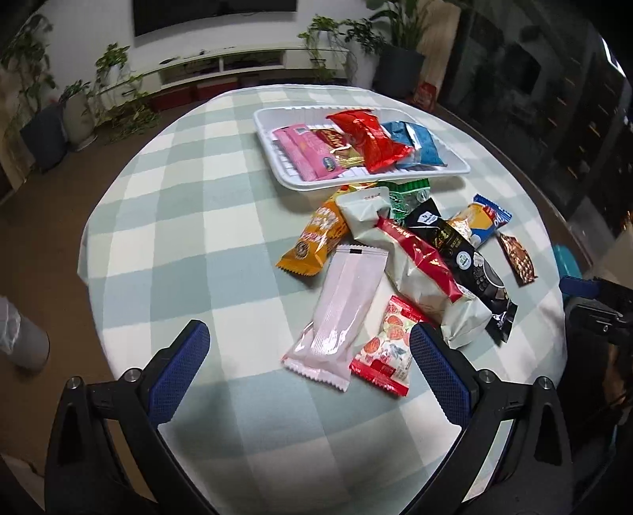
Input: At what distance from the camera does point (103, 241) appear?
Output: 0.191 m
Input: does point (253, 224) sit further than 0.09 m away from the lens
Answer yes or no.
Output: yes
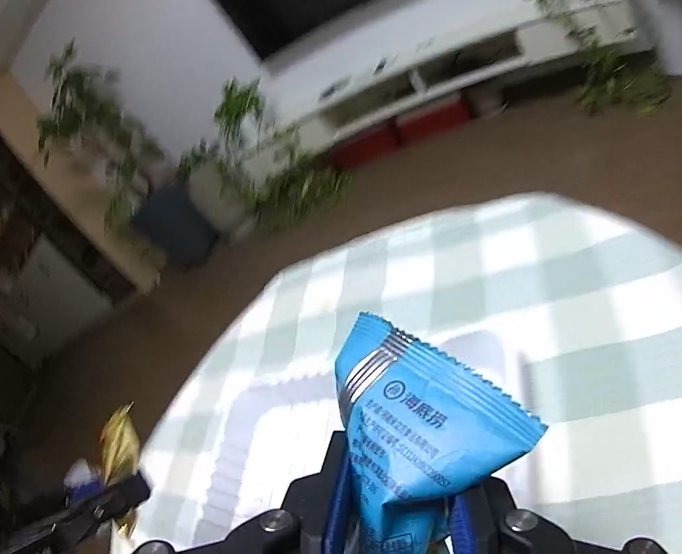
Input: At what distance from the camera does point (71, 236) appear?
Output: 2.514 m
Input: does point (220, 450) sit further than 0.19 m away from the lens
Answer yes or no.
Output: yes
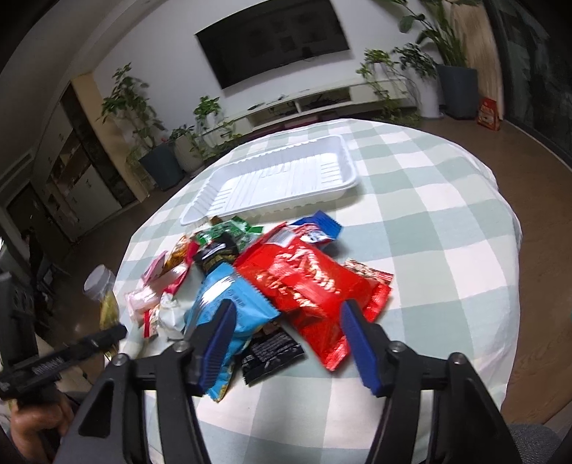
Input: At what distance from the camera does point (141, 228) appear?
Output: 0.471 m
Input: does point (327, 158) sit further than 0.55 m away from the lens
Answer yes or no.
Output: no
